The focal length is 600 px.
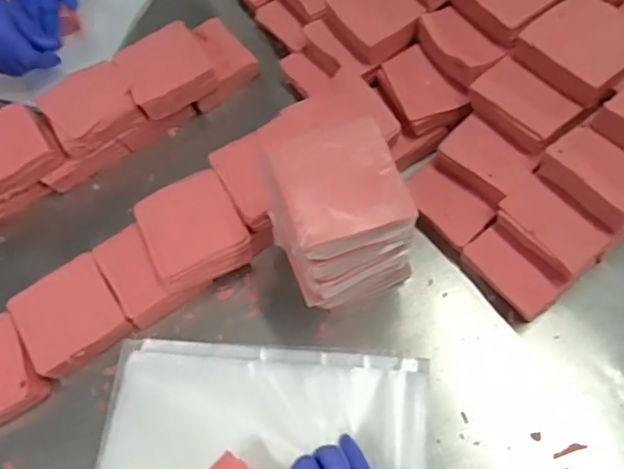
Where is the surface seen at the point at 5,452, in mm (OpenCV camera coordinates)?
(-280, 199, 571)

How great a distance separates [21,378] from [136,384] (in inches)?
4.10

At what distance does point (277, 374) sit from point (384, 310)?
12.0 centimetres

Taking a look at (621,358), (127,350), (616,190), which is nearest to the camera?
(616,190)

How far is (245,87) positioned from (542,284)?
416 millimetres

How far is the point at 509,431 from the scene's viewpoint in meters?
0.521

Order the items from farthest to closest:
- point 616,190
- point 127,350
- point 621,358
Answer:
point 127,350 → point 621,358 → point 616,190

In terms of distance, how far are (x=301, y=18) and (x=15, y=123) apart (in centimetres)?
34.3

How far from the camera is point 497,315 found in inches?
22.20

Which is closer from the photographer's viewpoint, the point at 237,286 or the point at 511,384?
the point at 511,384

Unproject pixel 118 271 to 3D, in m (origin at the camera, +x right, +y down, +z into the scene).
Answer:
(-0.190, 0.036, 0.602)

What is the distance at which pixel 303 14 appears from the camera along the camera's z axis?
703 mm

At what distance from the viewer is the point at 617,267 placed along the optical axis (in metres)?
0.575

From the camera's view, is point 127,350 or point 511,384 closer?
point 511,384

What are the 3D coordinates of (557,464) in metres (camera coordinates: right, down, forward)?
(0.207, 0.194, 0.503)

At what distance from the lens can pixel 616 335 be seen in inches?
21.77

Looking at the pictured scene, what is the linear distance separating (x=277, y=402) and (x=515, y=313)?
0.772ft

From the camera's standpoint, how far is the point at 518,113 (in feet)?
1.785

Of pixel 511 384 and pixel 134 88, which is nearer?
pixel 511 384

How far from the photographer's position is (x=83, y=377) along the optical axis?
1.950 ft

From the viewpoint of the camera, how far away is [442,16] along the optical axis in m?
0.605

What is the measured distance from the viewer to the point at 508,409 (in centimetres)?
52.9

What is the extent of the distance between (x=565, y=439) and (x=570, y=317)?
0.114 meters
